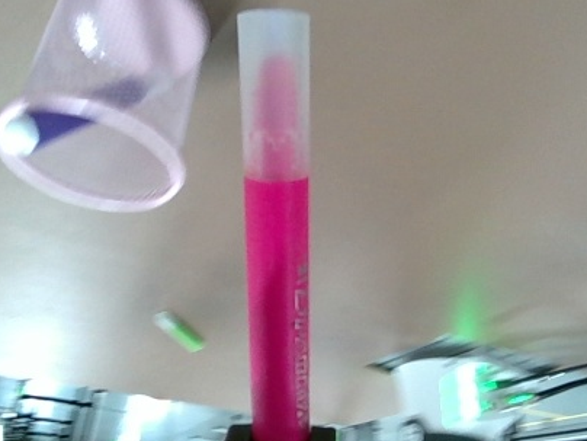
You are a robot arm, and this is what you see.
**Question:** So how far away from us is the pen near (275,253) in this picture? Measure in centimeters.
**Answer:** 12.6 cm.

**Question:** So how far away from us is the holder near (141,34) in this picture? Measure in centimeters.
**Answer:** 28.4 cm.

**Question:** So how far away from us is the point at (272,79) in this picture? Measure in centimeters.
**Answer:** 11.7 cm.

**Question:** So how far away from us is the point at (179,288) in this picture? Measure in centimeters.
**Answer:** 69.0 cm.

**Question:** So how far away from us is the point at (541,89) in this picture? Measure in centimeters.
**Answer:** 34.8 cm.

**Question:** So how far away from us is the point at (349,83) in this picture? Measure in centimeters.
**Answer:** 36.1 cm.

